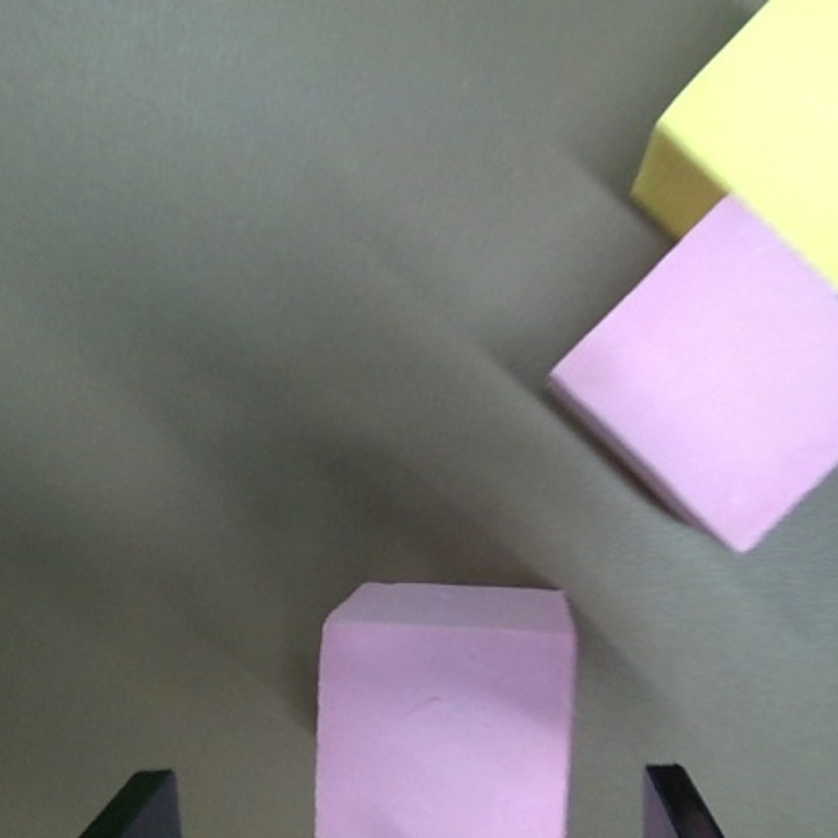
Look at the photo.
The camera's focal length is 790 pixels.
- Is this statement true or false: the pink block located at [735, 378] is not to the left of the pink matte foam cube located at [445, 677]? Format: JSON
- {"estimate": "true"}
- Suppose the image were accidentally flipped horizontally. Would the pink matte foam cube located at [445, 677] then show up to the right or left of the pink block located at [735, 378]? Format: JSON
- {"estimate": "right"}
